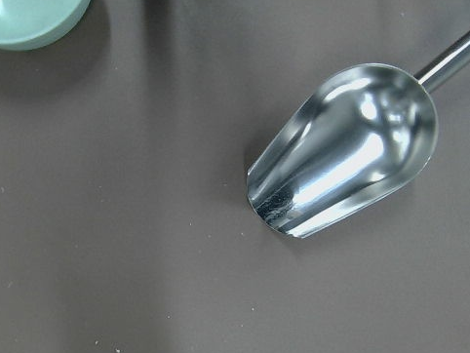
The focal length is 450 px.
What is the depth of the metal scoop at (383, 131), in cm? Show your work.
Physical span ≈ 9.6 cm
Endpoints: (348, 68), (410, 180)
Apparent span = sqrt((410 - 348)^2 + (180 - 68)^2) = 128 px
Distance from the camera = focal length * physical span / apparent span = 450 * 9.6 / 128 = 33.8 cm
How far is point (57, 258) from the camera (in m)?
0.385
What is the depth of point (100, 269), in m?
0.383
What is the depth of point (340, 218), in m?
0.355
